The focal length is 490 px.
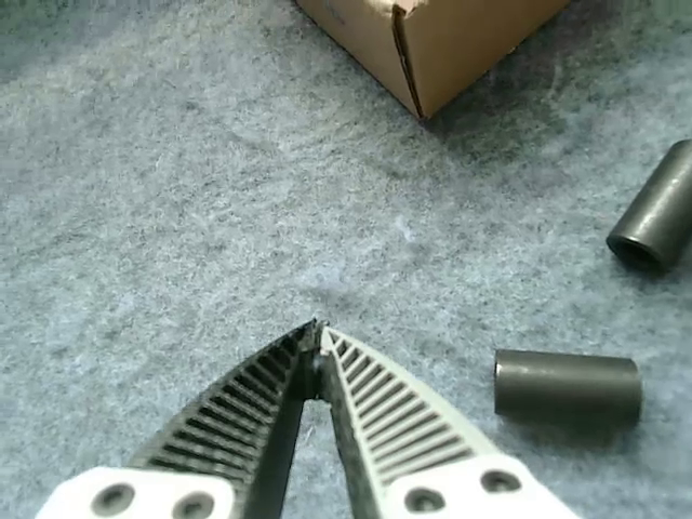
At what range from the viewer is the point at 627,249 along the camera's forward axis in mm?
143

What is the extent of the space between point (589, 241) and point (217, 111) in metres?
0.150

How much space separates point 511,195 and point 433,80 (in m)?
0.044

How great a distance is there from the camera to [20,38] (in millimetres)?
261

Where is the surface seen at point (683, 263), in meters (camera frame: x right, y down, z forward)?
(0.095, 0.001, 0.138)

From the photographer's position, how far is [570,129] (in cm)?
15.8

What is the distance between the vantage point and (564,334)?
0.142 m

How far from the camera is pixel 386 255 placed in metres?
0.164

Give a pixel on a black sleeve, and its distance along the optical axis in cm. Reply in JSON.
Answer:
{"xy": [568, 385], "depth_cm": 12.4}

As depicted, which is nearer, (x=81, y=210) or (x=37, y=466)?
(x=37, y=466)

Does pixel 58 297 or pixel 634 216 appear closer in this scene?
pixel 634 216

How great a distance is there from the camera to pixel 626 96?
156mm

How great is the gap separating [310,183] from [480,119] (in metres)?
0.064

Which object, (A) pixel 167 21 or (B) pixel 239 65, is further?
(A) pixel 167 21

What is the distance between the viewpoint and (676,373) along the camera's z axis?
0.131m

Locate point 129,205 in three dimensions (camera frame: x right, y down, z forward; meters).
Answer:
(-0.090, -0.022, 0.203)

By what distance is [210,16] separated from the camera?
0.731 feet

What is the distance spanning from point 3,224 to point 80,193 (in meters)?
0.043
